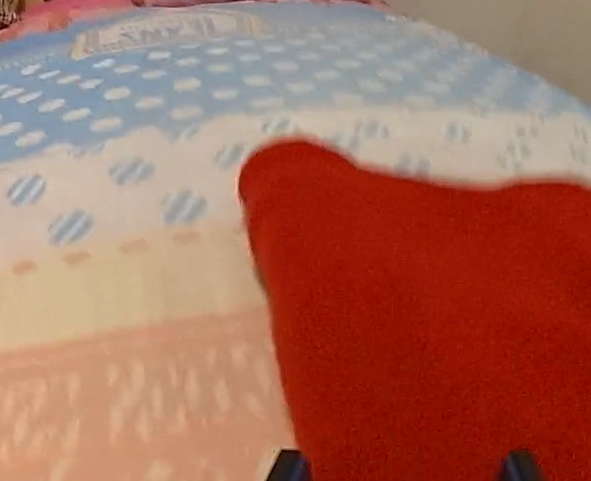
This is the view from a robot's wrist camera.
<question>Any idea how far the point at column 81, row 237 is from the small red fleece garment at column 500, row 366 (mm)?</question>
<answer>about 229mm</answer>
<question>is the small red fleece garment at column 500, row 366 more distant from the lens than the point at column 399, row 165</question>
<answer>no</answer>
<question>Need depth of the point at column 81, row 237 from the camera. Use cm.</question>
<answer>about 27.6cm</answer>
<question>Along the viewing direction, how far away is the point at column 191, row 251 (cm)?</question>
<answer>about 26.3cm</answer>
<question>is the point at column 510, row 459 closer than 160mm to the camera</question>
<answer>yes</answer>
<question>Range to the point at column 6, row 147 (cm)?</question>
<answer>about 40.2cm</answer>
